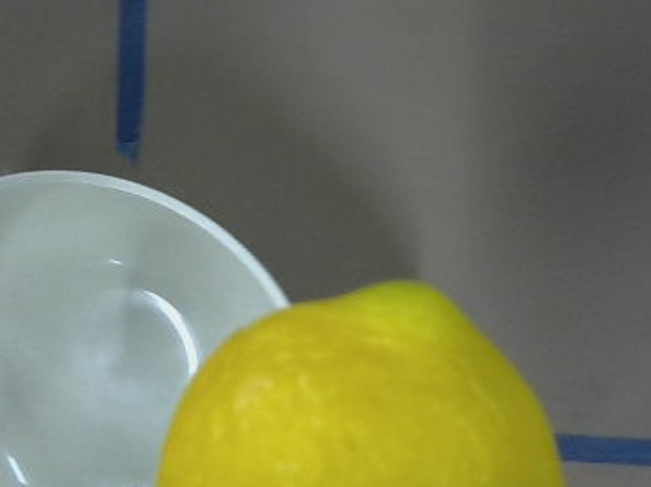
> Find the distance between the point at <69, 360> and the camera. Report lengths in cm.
31.7 cm
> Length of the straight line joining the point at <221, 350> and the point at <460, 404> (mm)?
39 mm
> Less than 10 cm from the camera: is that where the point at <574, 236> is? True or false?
false
